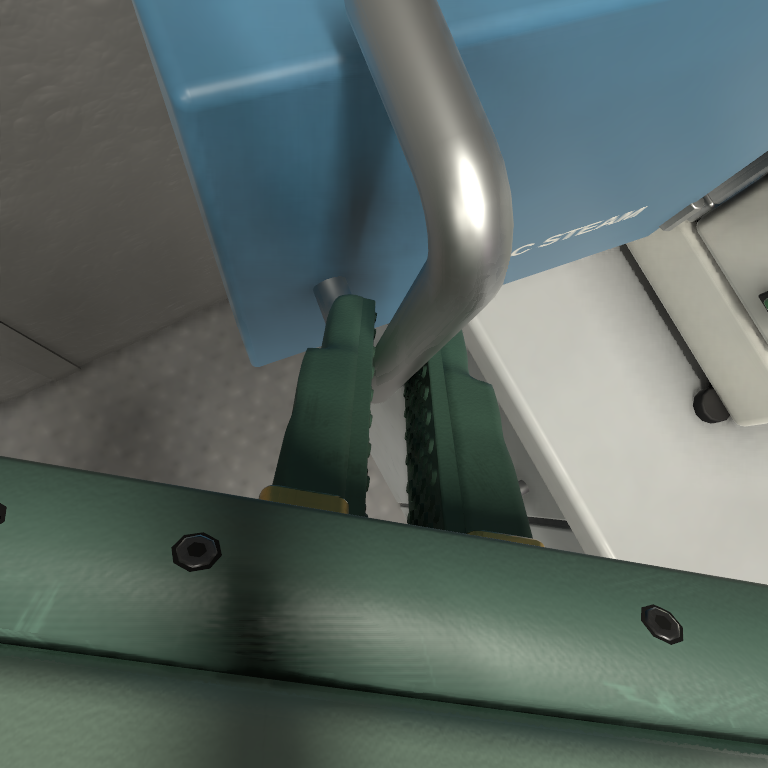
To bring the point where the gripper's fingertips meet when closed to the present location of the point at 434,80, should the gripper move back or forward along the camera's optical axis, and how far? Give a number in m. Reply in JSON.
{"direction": "back", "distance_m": 0.084}

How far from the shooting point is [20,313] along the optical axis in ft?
2.708

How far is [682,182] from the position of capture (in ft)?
0.730

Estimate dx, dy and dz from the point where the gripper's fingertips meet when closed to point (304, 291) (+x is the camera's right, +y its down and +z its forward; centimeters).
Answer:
(-2.6, -1.6, 2.8)

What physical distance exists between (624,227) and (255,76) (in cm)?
21.8

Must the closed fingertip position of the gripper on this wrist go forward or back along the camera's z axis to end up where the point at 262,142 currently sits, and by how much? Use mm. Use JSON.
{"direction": "back", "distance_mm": 55}

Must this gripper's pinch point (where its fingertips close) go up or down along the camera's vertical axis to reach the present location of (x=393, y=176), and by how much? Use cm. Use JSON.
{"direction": "up", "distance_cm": 3.3}

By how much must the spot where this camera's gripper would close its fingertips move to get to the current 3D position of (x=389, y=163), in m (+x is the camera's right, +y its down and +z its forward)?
(-0.001, -0.034, -0.031)

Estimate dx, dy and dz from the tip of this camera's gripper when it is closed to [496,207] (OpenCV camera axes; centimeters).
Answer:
(1.2, -0.9, -8.3)

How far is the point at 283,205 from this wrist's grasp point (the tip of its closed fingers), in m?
0.046

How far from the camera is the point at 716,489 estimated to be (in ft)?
1.162

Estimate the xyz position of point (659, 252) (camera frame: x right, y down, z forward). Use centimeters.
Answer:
(16.1, -7.7, 34.0)

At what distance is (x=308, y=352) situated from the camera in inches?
4.63

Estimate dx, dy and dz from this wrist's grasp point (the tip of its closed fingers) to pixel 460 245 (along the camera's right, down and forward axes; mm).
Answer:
(8, -5, -81)

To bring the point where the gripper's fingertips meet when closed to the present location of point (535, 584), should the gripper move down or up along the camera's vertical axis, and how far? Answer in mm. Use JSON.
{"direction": "down", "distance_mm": 34}

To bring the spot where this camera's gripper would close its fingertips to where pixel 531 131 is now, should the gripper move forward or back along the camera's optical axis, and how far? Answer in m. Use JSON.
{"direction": "back", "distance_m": 0.021}

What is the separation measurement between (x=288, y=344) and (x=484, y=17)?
0.527 ft

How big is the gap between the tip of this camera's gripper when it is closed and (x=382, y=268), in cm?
4.3

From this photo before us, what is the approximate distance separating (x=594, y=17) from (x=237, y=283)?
0.099m

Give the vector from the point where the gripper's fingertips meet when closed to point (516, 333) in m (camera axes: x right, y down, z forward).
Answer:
(0.078, -0.018, 0.200)
